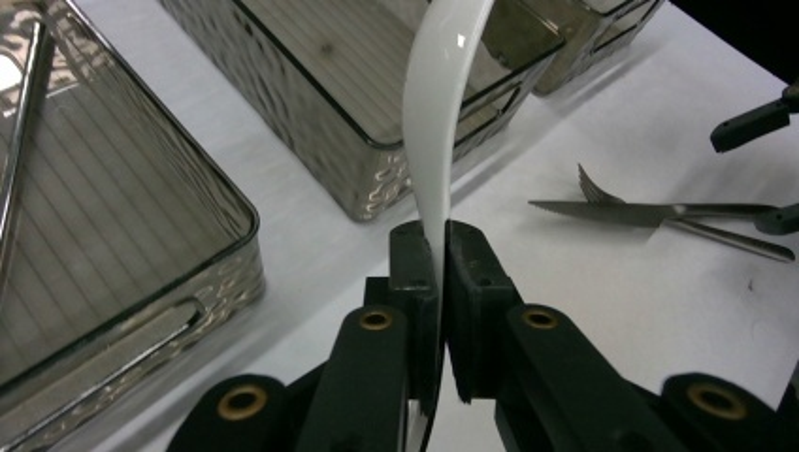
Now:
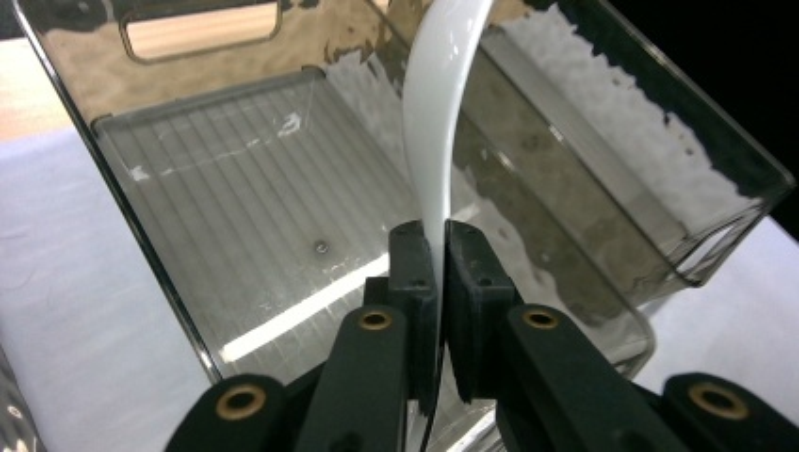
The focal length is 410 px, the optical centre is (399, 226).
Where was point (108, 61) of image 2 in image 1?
out of view
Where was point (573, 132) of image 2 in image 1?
out of view
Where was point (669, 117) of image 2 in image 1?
out of view
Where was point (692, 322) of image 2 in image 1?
[631, 97]
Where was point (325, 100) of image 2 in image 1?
out of view
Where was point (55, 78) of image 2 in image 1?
out of view
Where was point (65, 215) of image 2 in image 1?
[141, 32]
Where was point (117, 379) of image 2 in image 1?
[200, 121]
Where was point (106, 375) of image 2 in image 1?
[192, 119]
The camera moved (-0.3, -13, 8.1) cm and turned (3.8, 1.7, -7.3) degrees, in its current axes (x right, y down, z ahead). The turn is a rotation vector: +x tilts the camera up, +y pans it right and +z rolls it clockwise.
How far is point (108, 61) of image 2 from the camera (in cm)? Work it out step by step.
Same point in image 1: out of view, so can't triangulate
Depth by eye ≈ 20.3 cm
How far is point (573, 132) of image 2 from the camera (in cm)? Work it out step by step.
Same point in image 1: out of view, so can't triangulate
Depth by eye ≈ 35.0 cm
